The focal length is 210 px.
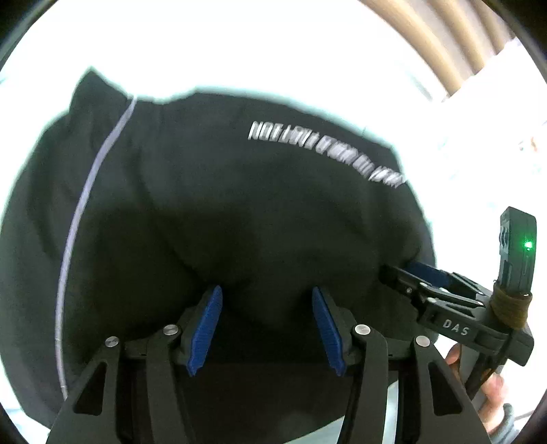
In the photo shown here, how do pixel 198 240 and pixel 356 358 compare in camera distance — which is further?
pixel 198 240

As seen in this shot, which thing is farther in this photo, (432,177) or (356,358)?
(432,177)

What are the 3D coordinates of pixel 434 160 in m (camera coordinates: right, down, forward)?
(0.513, -0.224, 0.466)

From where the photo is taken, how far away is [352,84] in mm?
402

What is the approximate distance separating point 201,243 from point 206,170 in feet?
0.166

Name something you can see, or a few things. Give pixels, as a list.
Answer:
- black garment (239, 212)

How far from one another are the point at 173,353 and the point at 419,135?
0.732 meters

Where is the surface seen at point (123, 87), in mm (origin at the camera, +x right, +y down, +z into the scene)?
(-210, -214, 198)

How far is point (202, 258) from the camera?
0.431ft

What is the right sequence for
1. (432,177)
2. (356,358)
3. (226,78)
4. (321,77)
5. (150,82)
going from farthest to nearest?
(432,177) → (321,77) → (226,78) → (150,82) → (356,358)

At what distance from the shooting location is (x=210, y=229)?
134mm

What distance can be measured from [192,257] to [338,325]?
3.80 inches

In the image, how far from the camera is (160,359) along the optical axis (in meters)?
0.056

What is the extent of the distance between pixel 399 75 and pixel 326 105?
49.0 centimetres

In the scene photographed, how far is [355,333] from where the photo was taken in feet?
0.235

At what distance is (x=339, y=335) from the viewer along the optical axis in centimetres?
7.3

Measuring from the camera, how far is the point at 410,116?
471 mm

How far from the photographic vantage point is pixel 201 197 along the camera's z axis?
0.443ft
